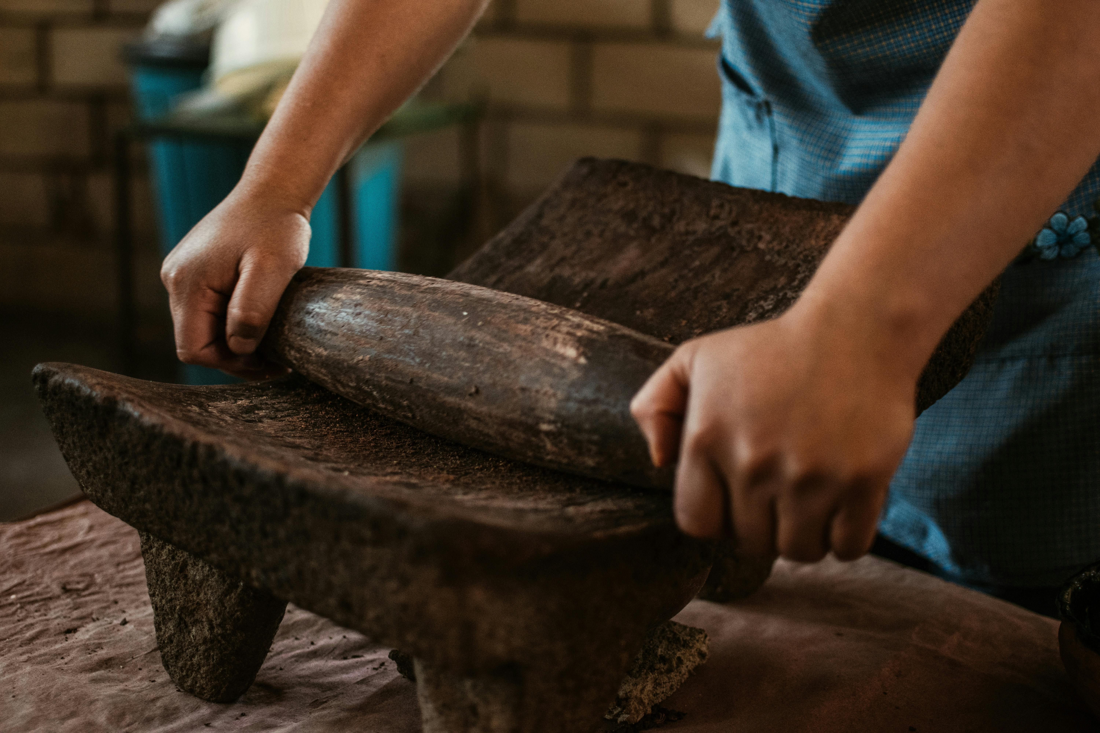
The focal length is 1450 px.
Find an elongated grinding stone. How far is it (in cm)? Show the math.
Location: (476, 366)
Opposite edges: (278, 307), (671, 475)
Apparent size = sqrt((671 - 278)^2 + (475 - 307)^2) = 427 px
Real size ≈ 24.0 cm
Distance from the camera = focal length * real size / apparent size = 1450 * 24.0 / 427 = 81.5 cm
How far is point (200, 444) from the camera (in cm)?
72.5
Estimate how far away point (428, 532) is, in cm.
66.7
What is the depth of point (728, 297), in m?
0.917
